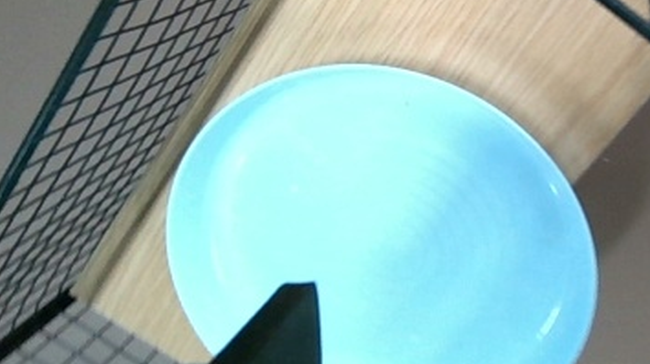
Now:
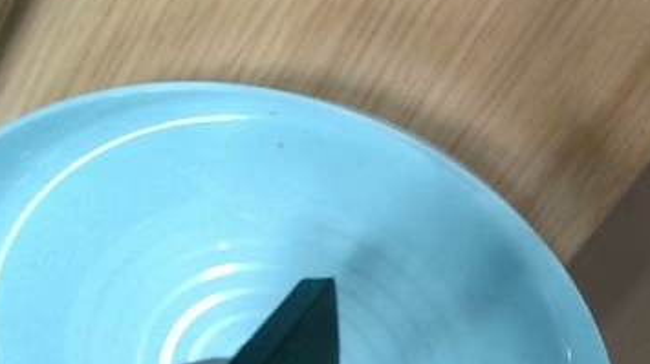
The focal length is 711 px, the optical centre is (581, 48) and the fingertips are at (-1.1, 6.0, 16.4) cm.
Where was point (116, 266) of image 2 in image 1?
[308, 169]
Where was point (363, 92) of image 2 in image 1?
[457, 74]
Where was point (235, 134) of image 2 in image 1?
[383, 95]
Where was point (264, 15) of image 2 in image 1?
[403, 28]
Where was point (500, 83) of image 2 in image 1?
[537, 74]
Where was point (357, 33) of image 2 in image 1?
[456, 41]
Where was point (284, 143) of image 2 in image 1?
[409, 102]
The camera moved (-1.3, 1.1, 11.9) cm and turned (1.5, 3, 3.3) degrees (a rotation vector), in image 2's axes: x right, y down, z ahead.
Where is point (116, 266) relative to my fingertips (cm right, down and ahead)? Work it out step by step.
Same point in image 1: (308, 169)
Lens distortion: small
With the camera's turn undone = (308, 169) rotated by (-1.5, -3, -3.3) degrees = (271, 208)
Shift in x = 271 - 116 = 155 px
Pixels from centre = 271 - 581 = -310 px
Depth = (focal length · move right - pixels from centre · move ahead) / shift = (711 · (-1.3) - (-310) · 11.9) / 155 = (-924.3 - (-3689)) / 155 = 2764.7 / 155 = 17.8 cm
Right of the camera ≈ -11.8 cm
Down from the camera ≈ 5.6 cm
From the fingertips = (right, down, depth) - fingertips = (-11.8, 5.6, 17.8) - (-1.1, 6.0, 16.4) = (-10.7, -0.4, 1.4) cm
If I closed now, would that point be between the fingertips? no
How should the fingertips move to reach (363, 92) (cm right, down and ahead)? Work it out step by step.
Same point in image 1: (457, 74)
Lens distortion: small
With the camera's turn undone = (457, 74) rotated by (-1.5, -3, -3.3) degrees = (420, 101)
Shift in x = 420 - 363 = 57 px
Pixels from centre = 420 - 581 = -161 px
Depth = (focal length · move right - pixels from centre · move ahead) / shift = (711 · (-1.3) - (-161) · 11.9) / 57 = (-924.3 - (-1915.9)) / 57 = 991.6 / 57 = 17.4 cm
Right of the camera = (x - centre x) · depth / focal length = (363 - 581) · 17.4 / 711 = -5.3 cm
Down from the camera = (y - centre y) · depth / focal length = (92 - 48) · 17.4 / 711 = 1.1 cm
From the fingertips = (right, down, depth) - fingertips = (-5.3, 1.1, 17.4) - (-1.1, 6.0, 16.4) = (-4.2, -4.9, 1.0) cm
If I closed now, would that point be between the fingertips? no
